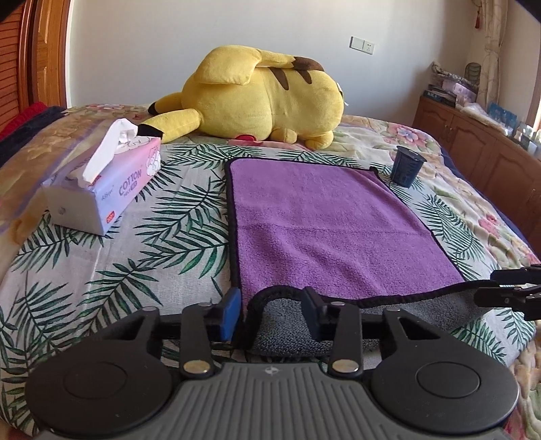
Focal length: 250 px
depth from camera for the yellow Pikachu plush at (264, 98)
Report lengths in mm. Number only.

462

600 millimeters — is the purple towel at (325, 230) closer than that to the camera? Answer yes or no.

yes

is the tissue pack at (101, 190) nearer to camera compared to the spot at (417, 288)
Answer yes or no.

yes

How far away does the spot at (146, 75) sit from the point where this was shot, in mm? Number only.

1093

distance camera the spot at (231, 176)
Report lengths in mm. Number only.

319

